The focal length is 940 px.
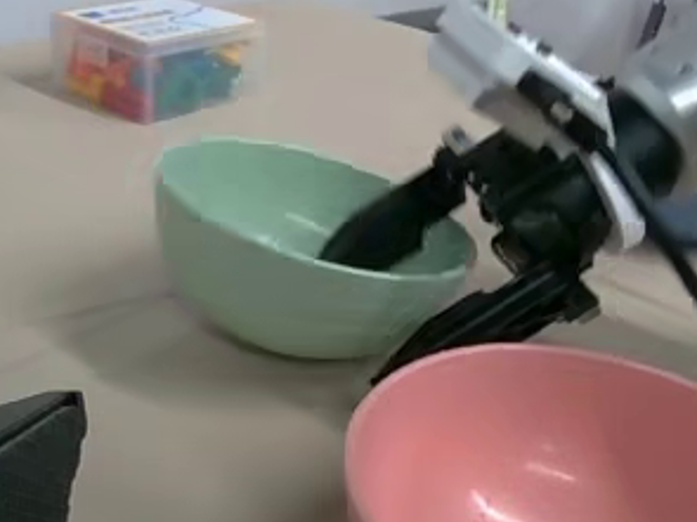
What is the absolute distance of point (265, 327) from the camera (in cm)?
35.0

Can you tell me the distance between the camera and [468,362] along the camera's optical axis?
0.978 feet

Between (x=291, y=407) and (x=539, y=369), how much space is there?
0.096 m

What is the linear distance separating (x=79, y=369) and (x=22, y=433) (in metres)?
0.290

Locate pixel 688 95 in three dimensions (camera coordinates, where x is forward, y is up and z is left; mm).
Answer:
(355, 61, -126)

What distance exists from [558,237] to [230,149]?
15.7 centimetres

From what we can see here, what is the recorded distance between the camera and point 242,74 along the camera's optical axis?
700mm

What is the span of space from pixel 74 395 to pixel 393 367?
0.802 ft

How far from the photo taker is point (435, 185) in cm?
38.8

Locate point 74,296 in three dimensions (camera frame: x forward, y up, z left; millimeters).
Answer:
(414, -16, 122)

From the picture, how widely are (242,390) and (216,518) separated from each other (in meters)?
0.074

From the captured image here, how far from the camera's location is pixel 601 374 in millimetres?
298

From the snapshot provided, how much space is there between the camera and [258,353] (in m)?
0.382

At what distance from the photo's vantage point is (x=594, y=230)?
13.36 inches

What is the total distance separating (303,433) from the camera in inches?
13.13

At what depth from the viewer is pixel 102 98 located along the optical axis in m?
0.648

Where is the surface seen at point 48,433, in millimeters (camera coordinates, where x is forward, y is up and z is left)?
(89, -17, 29)

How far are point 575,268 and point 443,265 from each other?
0.055 metres
